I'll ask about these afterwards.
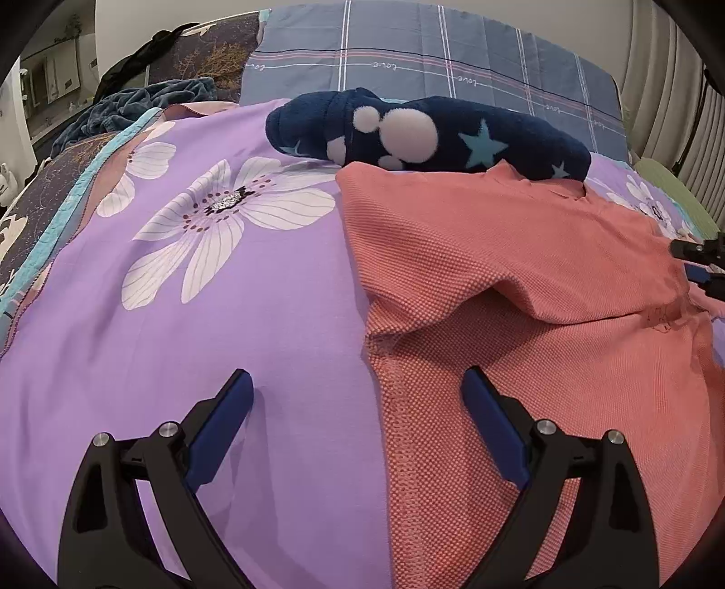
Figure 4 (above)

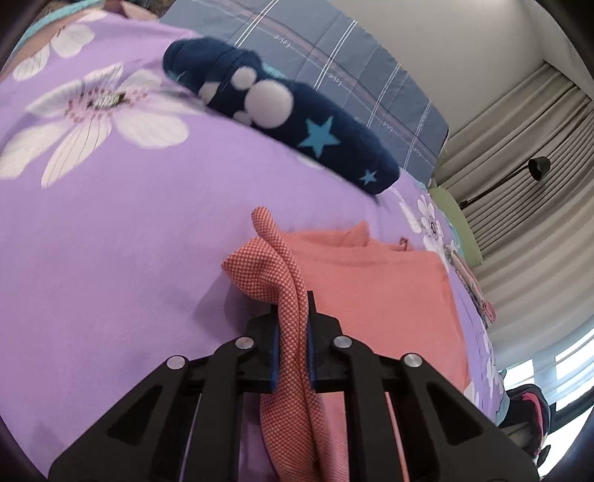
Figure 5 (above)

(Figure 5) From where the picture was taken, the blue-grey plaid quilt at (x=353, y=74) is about 0.71 meters away.
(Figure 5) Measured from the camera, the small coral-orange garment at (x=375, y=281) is 0.21 meters away.
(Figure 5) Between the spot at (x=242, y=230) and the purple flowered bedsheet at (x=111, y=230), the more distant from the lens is the spot at (x=242, y=230).
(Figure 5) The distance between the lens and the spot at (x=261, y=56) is 0.53 meters.
